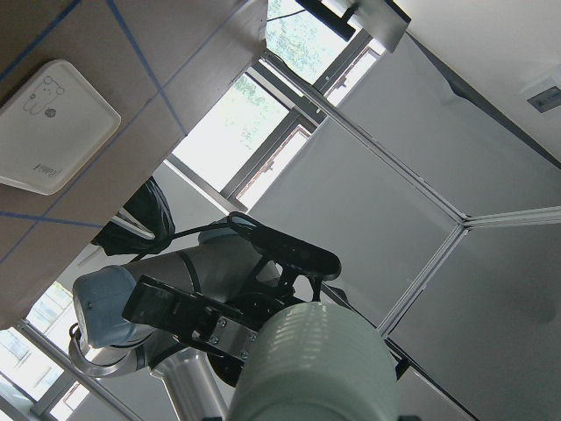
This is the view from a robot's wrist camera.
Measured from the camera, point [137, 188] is 130.0 cm away.
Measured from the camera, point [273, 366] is 14.7 cm away.
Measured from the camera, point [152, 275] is 42.0 cm away.
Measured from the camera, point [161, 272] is 42.5 cm away.
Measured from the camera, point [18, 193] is 76.7 cm away.
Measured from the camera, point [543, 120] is 244.6 cm away.
